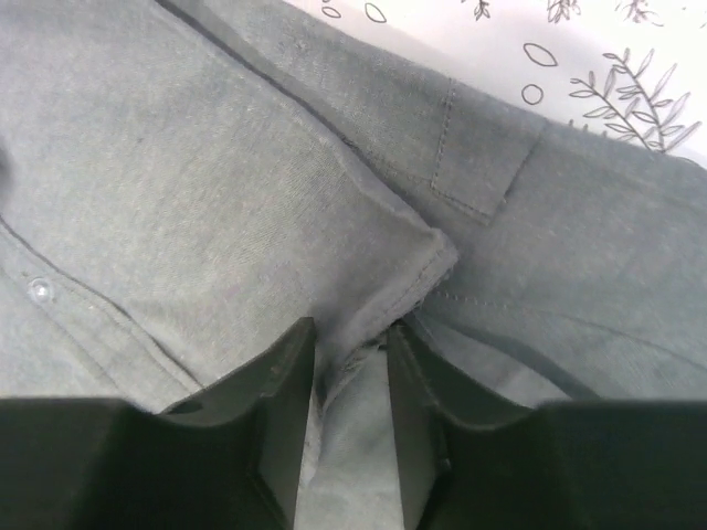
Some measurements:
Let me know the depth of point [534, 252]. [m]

It's about 0.138 m away.

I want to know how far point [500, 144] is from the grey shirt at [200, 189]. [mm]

Close to 105 mm.

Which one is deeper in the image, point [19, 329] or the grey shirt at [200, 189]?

That's point [19, 329].

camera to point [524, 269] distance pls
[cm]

Roughly 14.1 cm.

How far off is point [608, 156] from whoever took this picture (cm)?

It's 12.9 cm away.

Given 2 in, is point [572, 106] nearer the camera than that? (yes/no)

No.

